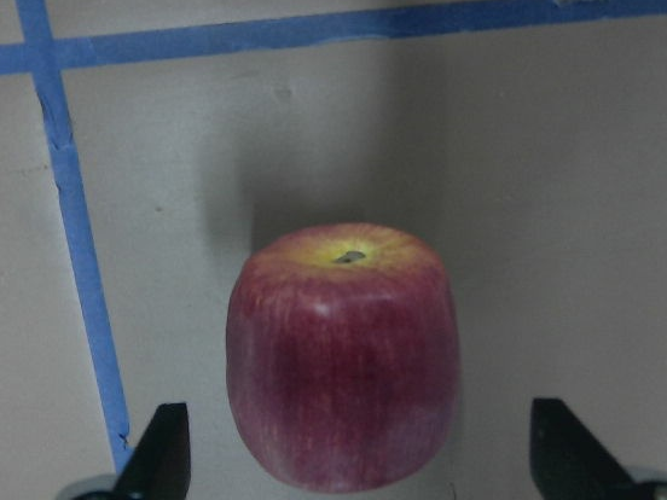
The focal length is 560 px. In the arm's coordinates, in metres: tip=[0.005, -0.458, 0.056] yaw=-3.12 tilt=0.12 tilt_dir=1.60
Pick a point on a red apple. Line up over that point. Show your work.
Red apple: at (341, 355)
Spot straight below the gripper: (356, 413)
Offset right in the image: about -0.004 m
Offset up in the image: about 0.024 m
Image right, in the arm's axes = (cos(yaw), sin(yaw)) = (cos(-3.12), sin(-3.12)) = (-1.000, -0.022)
Image up, in the arm's axes = (-sin(yaw), cos(yaw)) = (0.022, -1.000)
Move = offset right * image right + offset up * image up = -0.004 * (-1.000, -0.022) + 0.024 * (0.022, -1.000) = (0.005, -0.024) m
Goal = tip + move = (0.005, -0.458) + (0.005, -0.024) = (0.010, -0.482) m
Length of the move = sqrt(0.005^2 + (-0.024)^2) = 0.025 m
Lined up to begin with (within 0.02 m)? 0.025 >= 0.02, so no
